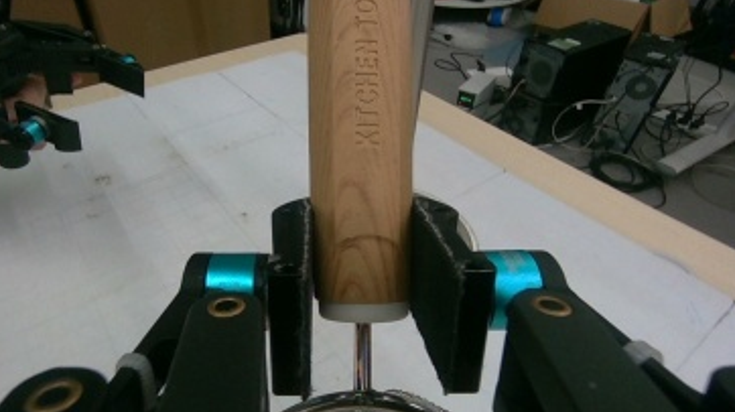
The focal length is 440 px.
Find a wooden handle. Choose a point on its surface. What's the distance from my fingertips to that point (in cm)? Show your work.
Where the fingertips would meet: at (349, 244), depth ~ 11.2 cm
Wooden handle: at (360, 72), depth ~ 9.2 cm
Ahead = object depth - fingertip depth = 9.2 - 11.2 = -2.0 cm
Right of the fingertips ~ 0.1 cm
Down from the fingertips ~ -3.7 cm
Distance = sqrt(ahead**2 + right**2 + down**2) = sqrt((-2.0)**2 + 0.1**2 + (-3.7)**2) = 4.2 cm
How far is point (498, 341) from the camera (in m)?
0.293
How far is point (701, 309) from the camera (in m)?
0.312
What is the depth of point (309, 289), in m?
0.083
